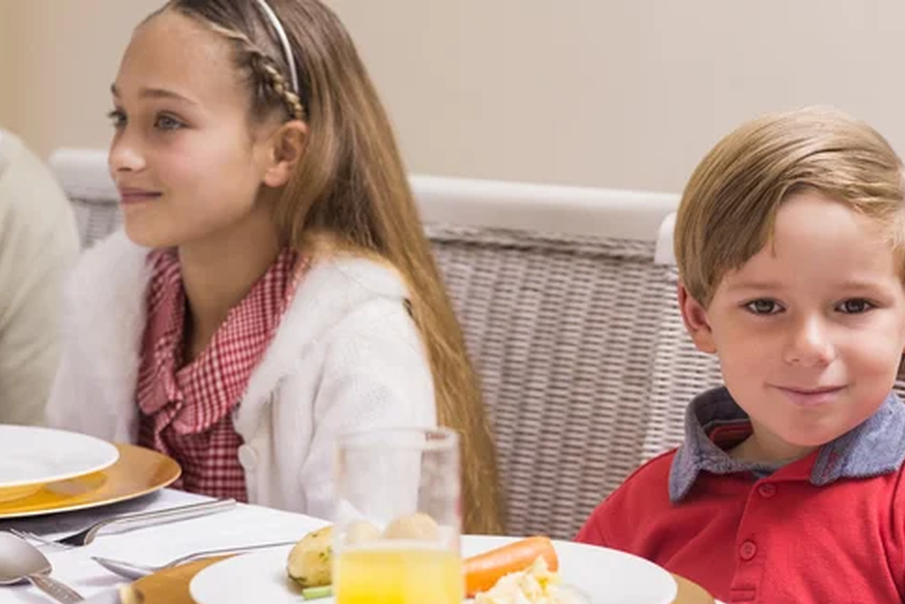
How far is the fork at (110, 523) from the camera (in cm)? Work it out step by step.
Edges: (23, 537), (237, 505)
Physical size ≈ 12.5 cm
Size in pixels = √((237 − 23)² + (537 − 505)²) = 216 px
Focal length ≈ 2750 px
Depth = focal length × physical size / size in pixels = 2750 × 12.5 / 216 = 159.1 cm
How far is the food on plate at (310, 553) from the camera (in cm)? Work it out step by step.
Edges: (321, 527), (321, 587)
Physical size ≈ 3.0 cm
Size in pixels = 587 − 527 = 60 px
Depth = focal length × physical size / size in pixels = 2750 × 3.0 / 60 = 137.5 cm
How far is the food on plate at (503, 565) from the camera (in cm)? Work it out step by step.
Edges: (464, 578), (555, 550)
Physical size ≈ 4.9 cm
Size in pixels = √((555 − 464)² + (578 − 550)²) = 95 px
Depth = focal length × physical size / size in pixels = 2750 × 4.9 / 95 = 141.8 cm
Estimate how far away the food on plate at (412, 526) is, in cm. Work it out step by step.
Edges: (385, 529), (440, 530)
Physical size ≈ 2.5 cm
Size in pixels = √((440 − 385)² + (530 − 529)²) = 55 px
Depth = focal length × physical size / size in pixels = 2750 × 2.5 / 55 = 125.0 cm
